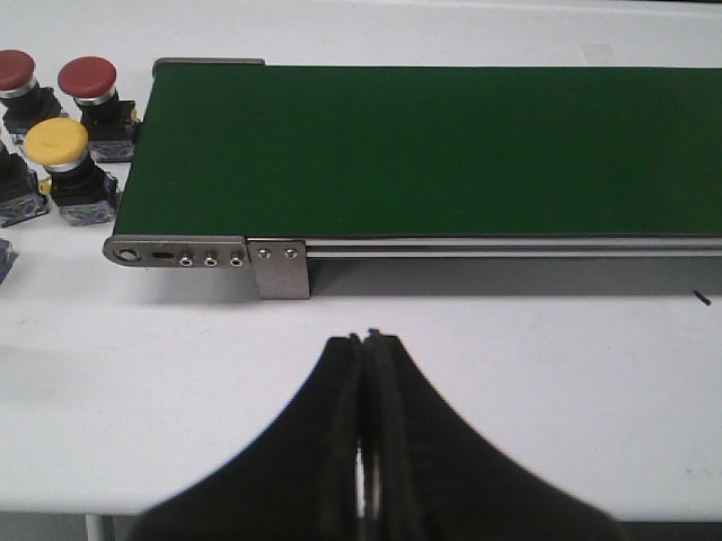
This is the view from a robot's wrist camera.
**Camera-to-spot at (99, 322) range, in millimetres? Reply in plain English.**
Judging by eye, the spot at (99, 322) is 361 millimeters from the camera.

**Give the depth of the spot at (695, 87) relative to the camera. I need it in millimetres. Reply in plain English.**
From where the picture was taken, the spot at (695, 87) is about 400 millimeters away.

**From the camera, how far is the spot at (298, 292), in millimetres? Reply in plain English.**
From the lens, the spot at (298, 292) is about 365 millimeters away.

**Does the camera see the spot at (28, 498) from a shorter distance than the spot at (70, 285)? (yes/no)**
Yes

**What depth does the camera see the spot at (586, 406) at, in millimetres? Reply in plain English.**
Judging by eye, the spot at (586, 406) is 340 millimeters from the camera.

